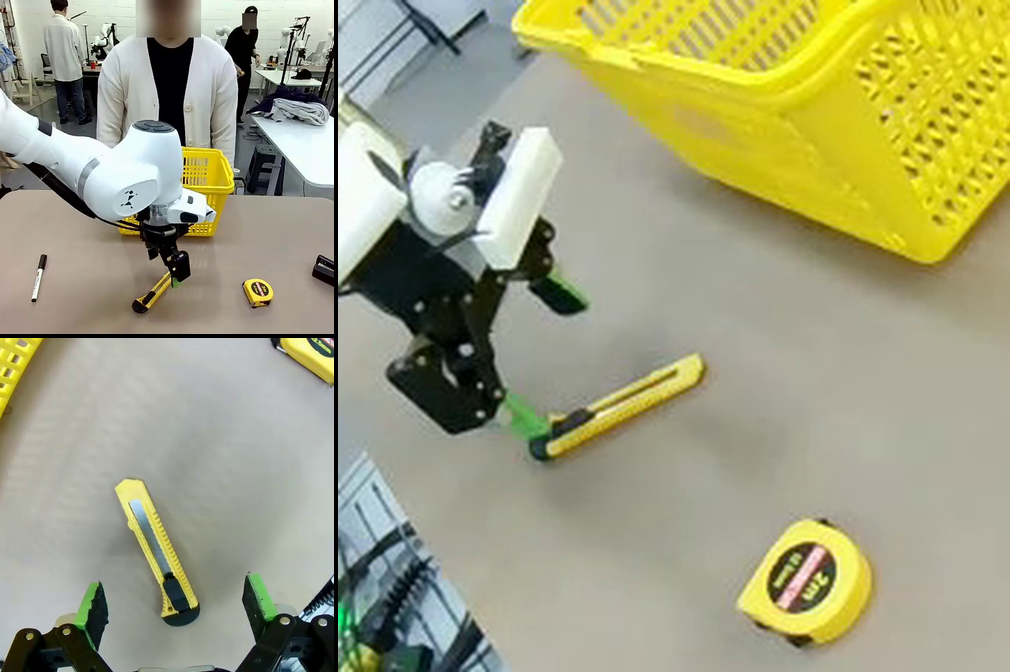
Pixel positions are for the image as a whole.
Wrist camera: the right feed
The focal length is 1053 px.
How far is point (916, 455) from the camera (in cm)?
55.8
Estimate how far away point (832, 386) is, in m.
0.614
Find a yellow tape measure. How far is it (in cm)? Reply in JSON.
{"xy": [806, 583], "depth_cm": 51.8}
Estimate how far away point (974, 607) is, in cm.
48.9
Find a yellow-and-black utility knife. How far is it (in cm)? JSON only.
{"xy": [617, 410], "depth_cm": 69.1}
